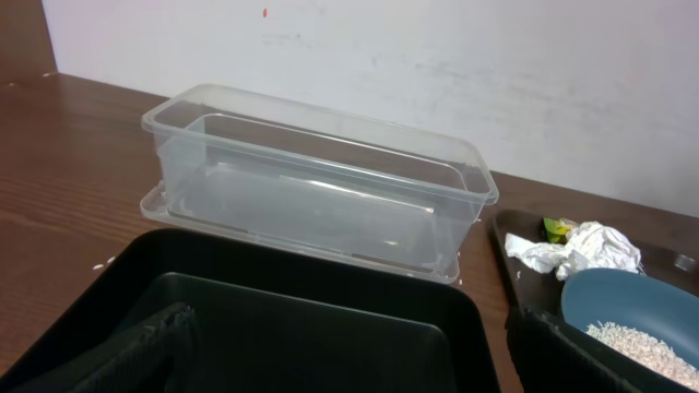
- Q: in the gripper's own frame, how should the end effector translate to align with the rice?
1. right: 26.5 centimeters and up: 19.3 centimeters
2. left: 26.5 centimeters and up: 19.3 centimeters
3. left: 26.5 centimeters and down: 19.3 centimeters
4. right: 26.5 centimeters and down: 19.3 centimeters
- 4
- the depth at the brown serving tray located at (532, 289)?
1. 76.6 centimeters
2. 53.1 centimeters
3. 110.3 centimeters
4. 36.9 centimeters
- 4
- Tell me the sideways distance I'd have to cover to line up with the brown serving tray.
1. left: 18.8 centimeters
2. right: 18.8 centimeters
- 2
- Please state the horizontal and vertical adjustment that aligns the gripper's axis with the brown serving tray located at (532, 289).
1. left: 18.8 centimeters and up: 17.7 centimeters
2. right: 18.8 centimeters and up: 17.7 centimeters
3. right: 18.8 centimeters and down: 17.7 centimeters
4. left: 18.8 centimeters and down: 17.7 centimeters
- 3
